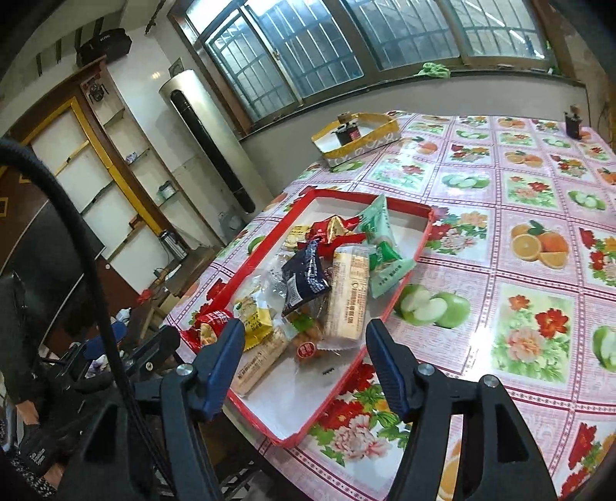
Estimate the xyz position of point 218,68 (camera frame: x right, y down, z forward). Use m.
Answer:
(-0.795, -1.754, 1.532)

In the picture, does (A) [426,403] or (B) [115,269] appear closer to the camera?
(A) [426,403]

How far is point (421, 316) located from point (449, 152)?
38.2cm

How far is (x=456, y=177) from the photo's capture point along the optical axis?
1.067 ft

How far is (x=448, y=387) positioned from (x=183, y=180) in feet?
7.513

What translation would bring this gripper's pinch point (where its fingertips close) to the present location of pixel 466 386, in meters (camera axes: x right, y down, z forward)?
(0.061, 0.012, -0.064)

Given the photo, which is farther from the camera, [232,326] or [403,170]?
[403,170]

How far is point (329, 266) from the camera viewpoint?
257mm

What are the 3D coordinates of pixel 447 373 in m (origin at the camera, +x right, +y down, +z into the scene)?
(0.118, 0.093, 0.156)

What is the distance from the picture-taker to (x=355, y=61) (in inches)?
45.50

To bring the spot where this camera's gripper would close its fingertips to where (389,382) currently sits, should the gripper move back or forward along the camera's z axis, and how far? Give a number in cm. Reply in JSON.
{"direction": "back", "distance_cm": 5.0}

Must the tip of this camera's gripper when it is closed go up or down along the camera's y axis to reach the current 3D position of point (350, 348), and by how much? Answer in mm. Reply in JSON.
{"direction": "down", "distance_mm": 42}

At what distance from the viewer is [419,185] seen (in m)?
0.348

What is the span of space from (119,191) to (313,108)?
65.65 inches

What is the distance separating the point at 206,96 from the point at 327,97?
0.997m

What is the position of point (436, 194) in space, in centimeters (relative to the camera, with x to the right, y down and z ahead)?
(20.4, -10.4, 32.0)

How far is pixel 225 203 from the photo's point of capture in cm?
223.1

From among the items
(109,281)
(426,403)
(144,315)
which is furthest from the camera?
(109,281)

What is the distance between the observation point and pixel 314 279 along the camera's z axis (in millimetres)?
216

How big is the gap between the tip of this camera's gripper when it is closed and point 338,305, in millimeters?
76

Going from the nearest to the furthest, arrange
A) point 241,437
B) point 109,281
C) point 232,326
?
point 232,326 < point 241,437 < point 109,281

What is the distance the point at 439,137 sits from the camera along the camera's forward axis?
428 mm

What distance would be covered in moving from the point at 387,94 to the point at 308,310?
4.592ft

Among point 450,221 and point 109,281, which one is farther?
point 109,281

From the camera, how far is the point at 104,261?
56.58 inches

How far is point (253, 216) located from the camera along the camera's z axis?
210.2cm

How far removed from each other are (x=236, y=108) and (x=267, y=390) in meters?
2.253
